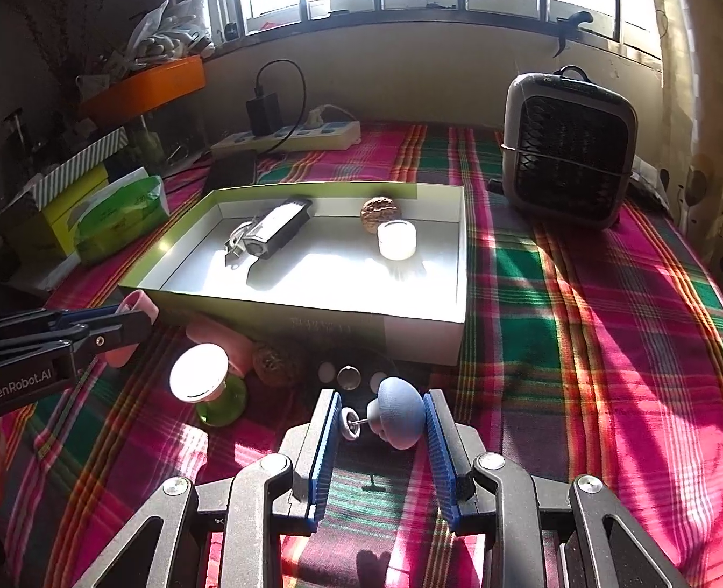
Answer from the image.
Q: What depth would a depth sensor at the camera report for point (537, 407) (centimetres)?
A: 14.5 centimetres
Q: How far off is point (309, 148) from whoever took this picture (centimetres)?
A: 45.3 centimetres
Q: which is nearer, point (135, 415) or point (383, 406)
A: Point (383, 406)
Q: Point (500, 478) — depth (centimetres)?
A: 6.7 centimetres
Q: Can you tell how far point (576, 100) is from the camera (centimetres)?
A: 18.5 centimetres
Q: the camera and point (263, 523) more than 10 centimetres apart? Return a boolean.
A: False
